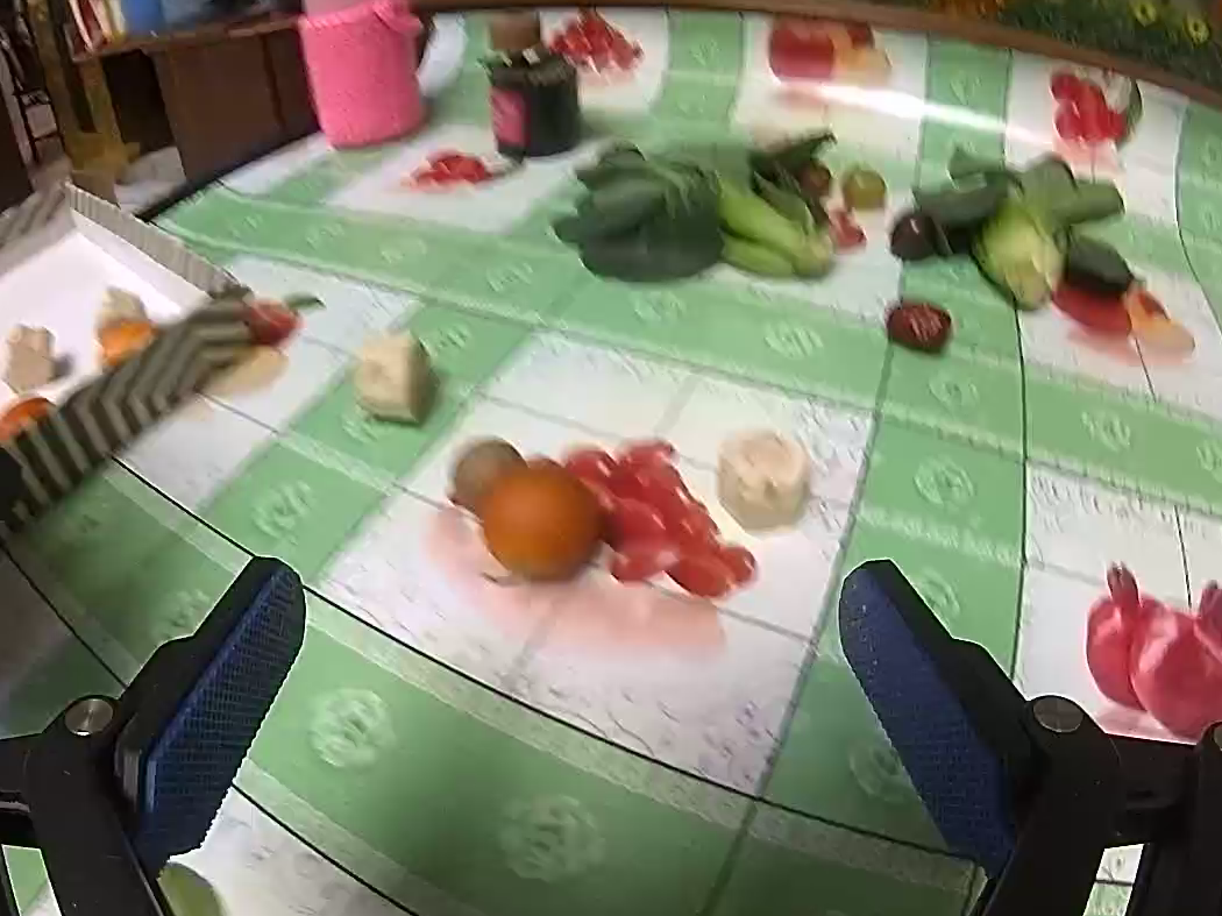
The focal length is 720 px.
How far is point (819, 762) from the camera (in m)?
0.143
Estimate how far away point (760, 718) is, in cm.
15.4
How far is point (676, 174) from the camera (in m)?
0.329
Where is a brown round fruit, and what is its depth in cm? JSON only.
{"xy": [539, 518], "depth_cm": 17.6}
